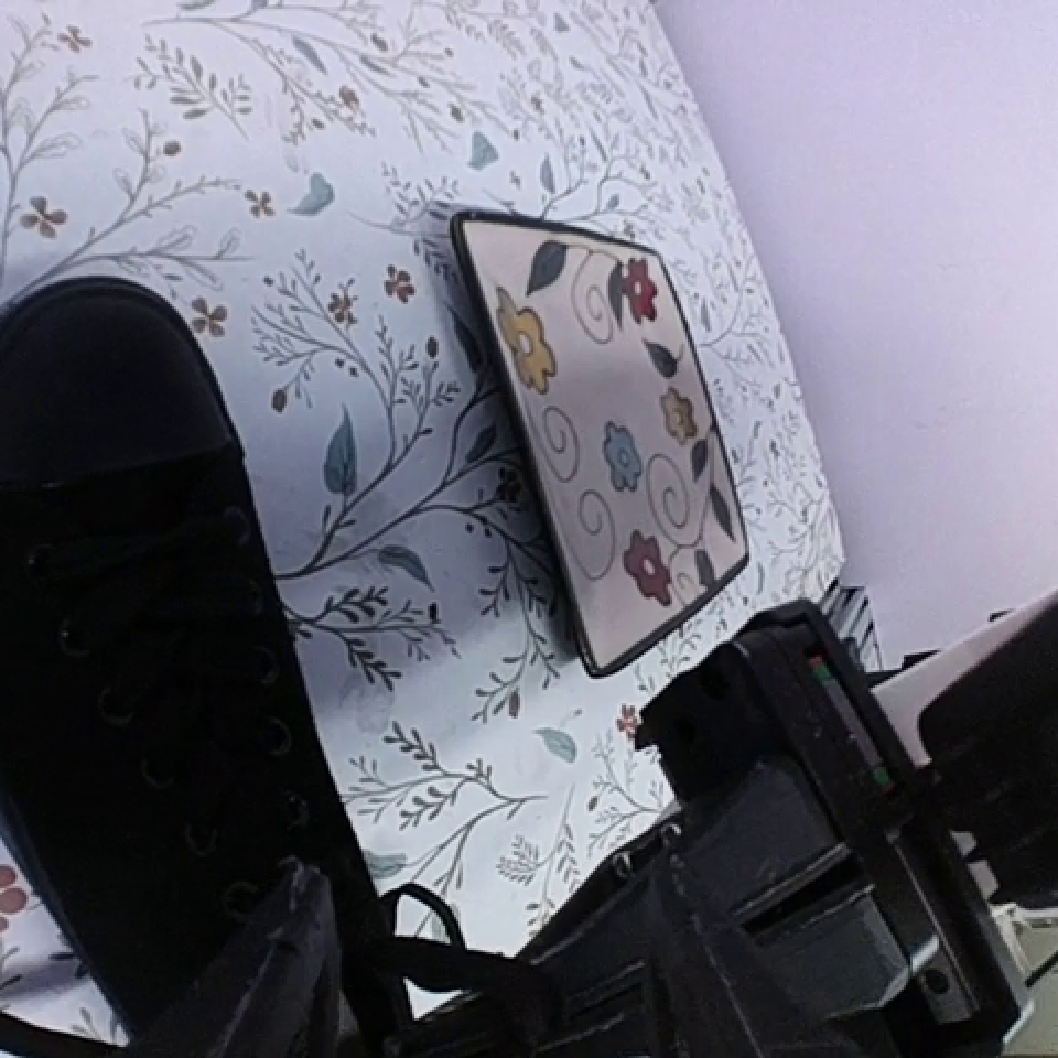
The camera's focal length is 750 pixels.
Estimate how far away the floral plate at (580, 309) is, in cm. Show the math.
Actual size: about 21.0 cm
Opposite edges: (552, 225), (677, 625)
Size in pixels = sqrt((677 - 552)^2 + (625 - 225)^2) = 419 px
Depth = focal length * actual size / size in pixels = 750 * 21.0 / 419 = 37.6 cm
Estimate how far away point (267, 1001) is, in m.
0.061
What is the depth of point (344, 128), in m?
0.284
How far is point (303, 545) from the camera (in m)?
0.234
